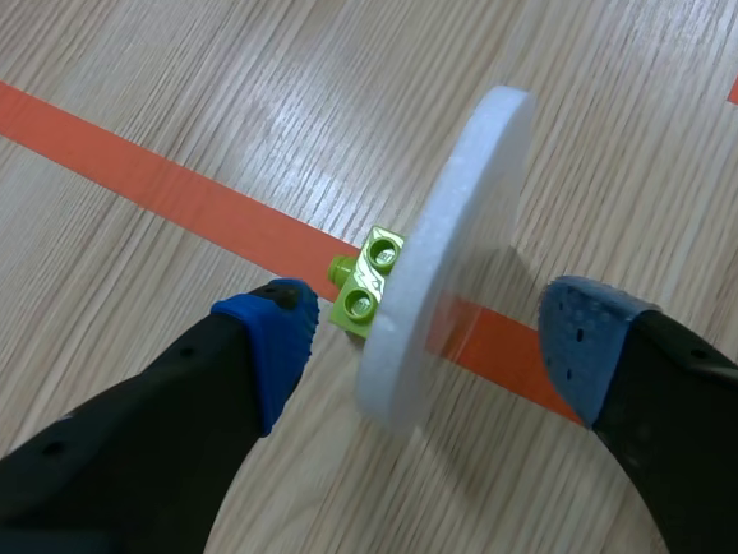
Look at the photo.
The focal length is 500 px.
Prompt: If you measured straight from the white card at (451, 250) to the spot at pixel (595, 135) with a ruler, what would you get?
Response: ~4.5 in

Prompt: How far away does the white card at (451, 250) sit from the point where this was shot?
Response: ~3.1 in

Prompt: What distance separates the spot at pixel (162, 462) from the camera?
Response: ~3.2 in

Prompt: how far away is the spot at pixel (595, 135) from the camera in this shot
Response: ~6.5 in

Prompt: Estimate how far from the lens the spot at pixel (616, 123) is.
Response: ~6.5 in

